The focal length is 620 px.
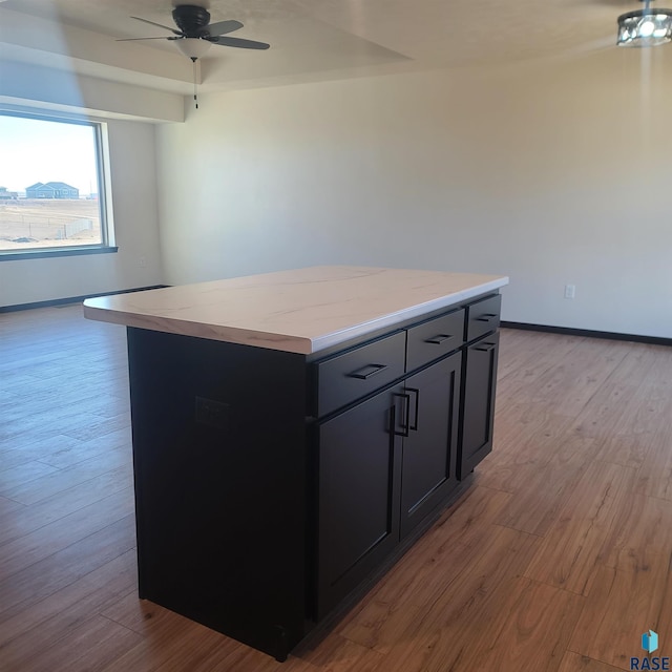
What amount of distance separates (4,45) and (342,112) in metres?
3.12

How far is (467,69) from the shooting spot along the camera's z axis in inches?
224

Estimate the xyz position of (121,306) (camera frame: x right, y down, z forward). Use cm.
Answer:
(-60, -8, 173)

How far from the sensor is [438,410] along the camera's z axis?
7.18ft

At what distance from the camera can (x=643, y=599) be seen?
74.6 inches

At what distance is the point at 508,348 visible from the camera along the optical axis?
5.21m

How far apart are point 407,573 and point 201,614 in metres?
0.67

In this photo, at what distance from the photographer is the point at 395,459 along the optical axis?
6.25ft

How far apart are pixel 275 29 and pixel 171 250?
3630 millimetres

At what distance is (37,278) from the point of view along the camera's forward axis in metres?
6.71

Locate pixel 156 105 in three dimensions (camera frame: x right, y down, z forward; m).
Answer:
(-2.08, -2.68, 7.20)

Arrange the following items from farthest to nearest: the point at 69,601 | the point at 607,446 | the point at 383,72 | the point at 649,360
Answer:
the point at 383,72 > the point at 649,360 > the point at 607,446 > the point at 69,601

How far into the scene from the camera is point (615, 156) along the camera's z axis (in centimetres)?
521

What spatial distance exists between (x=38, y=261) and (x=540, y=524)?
20.0 feet

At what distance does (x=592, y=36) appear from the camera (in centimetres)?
459

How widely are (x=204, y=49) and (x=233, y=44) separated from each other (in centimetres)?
52

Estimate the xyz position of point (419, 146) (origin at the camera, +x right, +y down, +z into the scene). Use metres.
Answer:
(0.82, -1.87, 6.09)

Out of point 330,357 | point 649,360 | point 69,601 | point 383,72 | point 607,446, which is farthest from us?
point 383,72

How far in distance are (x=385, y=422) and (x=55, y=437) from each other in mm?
2052

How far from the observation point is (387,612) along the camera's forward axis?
1.83 m

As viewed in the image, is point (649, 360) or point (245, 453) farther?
point (649, 360)

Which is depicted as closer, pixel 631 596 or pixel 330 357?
pixel 330 357

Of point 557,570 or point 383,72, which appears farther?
point 383,72
